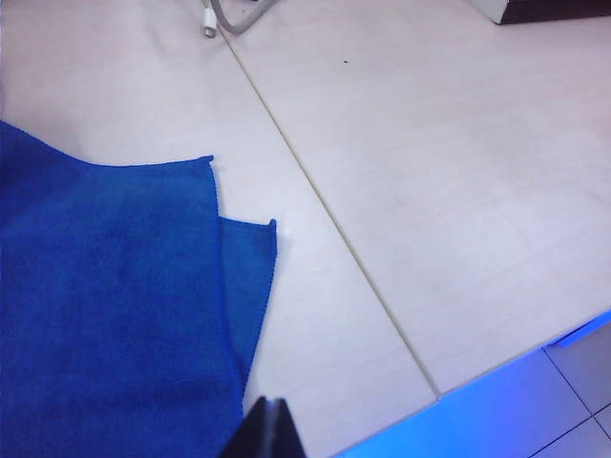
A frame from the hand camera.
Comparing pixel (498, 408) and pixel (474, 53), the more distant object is pixel (498, 408).
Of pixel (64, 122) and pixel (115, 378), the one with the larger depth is pixel (64, 122).
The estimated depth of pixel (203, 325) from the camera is 22.6 centimeters.
